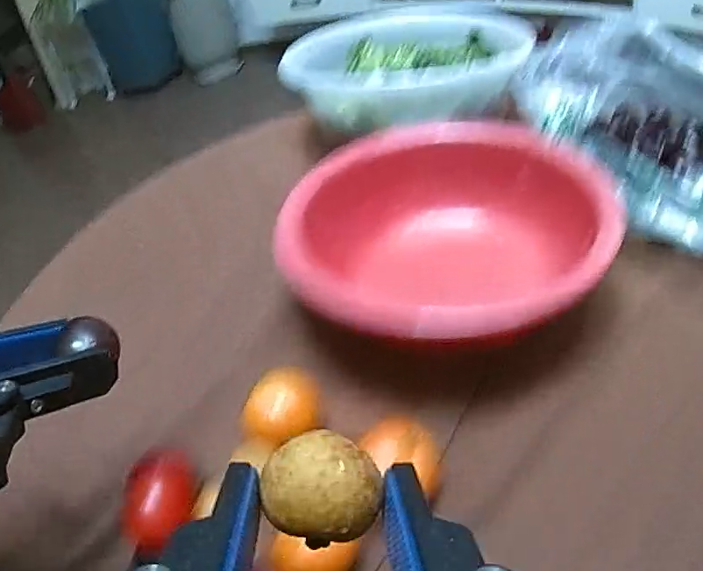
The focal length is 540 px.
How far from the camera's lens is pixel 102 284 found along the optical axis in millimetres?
397

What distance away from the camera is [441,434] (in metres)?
0.25

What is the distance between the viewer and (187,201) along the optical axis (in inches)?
18.49

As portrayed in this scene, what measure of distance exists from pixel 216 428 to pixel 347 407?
0.232ft

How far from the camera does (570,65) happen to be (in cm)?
37.2

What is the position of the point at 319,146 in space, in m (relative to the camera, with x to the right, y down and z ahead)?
(-0.029, -0.133, 0.503)

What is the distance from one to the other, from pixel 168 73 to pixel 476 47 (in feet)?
7.63

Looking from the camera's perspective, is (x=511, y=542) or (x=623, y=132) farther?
(x=623, y=132)

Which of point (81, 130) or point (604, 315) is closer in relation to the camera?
point (604, 315)

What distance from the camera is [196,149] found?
1784mm

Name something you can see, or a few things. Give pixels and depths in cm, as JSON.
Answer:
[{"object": "tan round fruit", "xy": [320, 496], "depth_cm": 10.9}, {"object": "plum", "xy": [89, 334], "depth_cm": 19.0}]

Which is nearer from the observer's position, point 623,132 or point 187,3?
point 623,132

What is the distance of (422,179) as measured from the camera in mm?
366

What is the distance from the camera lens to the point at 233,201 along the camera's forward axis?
1.481 feet

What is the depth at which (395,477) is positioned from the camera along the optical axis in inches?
4.35

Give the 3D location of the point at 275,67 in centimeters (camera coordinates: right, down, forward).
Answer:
(-32.9, -99.5, 228.9)

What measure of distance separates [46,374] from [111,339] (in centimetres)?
3.3

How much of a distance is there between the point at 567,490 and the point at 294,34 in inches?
99.21
